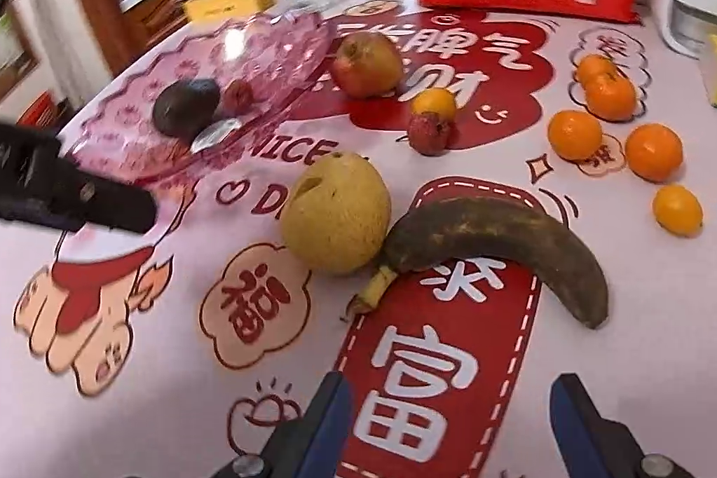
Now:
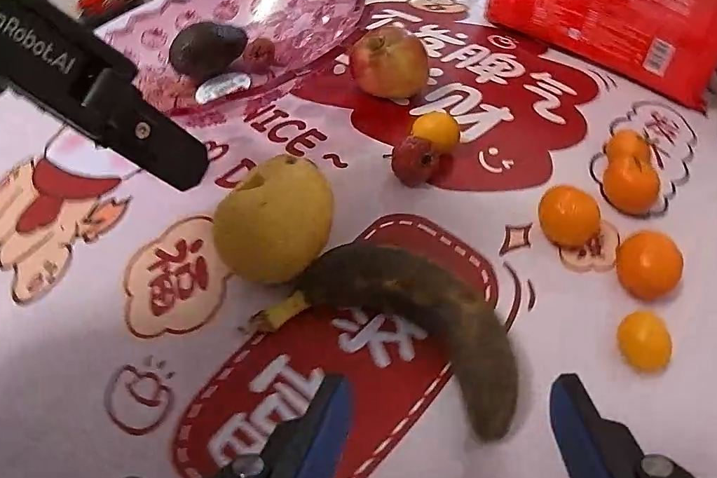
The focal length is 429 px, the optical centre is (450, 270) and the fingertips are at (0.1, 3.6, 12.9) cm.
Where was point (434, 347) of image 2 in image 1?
[516, 270]
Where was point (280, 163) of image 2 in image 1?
[319, 168]
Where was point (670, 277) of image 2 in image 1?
[675, 154]
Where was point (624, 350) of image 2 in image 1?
[664, 223]
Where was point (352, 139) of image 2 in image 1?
[361, 136]
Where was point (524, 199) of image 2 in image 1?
[530, 136]
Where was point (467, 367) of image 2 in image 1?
[555, 271]
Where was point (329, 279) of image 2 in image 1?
[410, 241]
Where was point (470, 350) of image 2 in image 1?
[553, 256]
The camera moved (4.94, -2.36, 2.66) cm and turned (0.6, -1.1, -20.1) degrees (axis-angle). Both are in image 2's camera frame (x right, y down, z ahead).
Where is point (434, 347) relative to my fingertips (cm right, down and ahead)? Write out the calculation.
Same point in image 1: (516, 270)
Lens distortion: small
Without the rotation = (516, 270) rotated by (-0.6, 1.1, 20.1) degrees = (519, 299)
Disparity in x = 519 − 434 = 85 px
Pixels from centre = 519 − 450 = 69 px
Depth = (focal length × move right − pixels from centre × move ahead) / disparity = (429 × 4.94 − 69 × 2.66) / 85 = (2119.26 − 183.54) / 85 = 1935.72 / 85 = 22.8 cm
Right of the camera = (x − centre x) × depth / focal length = (434 − 450) × 22.8 / 429 = -0.9 cm
Down from the camera = (y − centre y) × depth / focal length = (347 − 270) × 22.8 / 429 = 4.1 cm
Offset = (right, down, depth) − fingertips = (-0.9, 4.1, 22.8) − (0.1, 3.6, 12.9) = (-1.0, 0.5, 9.9) cm
Between the fingers? no
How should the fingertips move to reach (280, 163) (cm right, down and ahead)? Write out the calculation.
Same point in image 1: (319, 168)
Lens distortion: too large to triangulate
Depth ≈ 20.8 cm
Right of the camera ≈ -9.0 cm
Down from the camera ≈ -5.6 cm
Offset = (right, down, depth) − fingertips = (-9.0, -5.6, 20.8) − (0.1, 3.6, 12.9) = (-9.1, -9.2, 7.9) cm
Between the fingers? no
